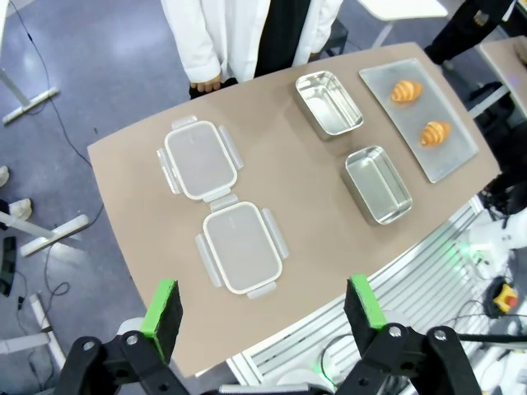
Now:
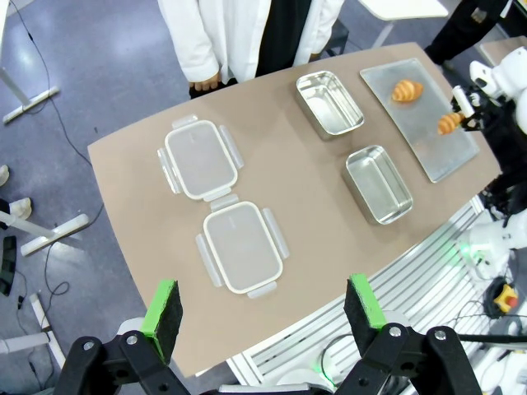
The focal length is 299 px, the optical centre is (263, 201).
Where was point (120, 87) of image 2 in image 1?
[120, 88]
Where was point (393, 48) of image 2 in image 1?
[392, 49]
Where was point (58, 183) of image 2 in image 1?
[58, 183]
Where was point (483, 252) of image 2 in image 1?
[483, 252]
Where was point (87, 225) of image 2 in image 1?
[87, 225]
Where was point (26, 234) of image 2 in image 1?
[26, 235]
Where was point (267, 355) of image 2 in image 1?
[266, 355]
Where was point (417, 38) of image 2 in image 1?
[416, 38]
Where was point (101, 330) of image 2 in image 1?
[101, 330]
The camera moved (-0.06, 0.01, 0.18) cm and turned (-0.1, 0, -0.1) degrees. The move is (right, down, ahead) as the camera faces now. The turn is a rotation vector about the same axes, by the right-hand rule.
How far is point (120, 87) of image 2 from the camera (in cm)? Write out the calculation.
Match in image 1: (120, 88)
Lens distortion: too large to triangulate
Depth: about 167.7 cm
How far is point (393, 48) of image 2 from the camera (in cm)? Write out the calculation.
Match in image 1: (392, 49)
Lens distortion: too large to triangulate
Depth: about 91.5 cm
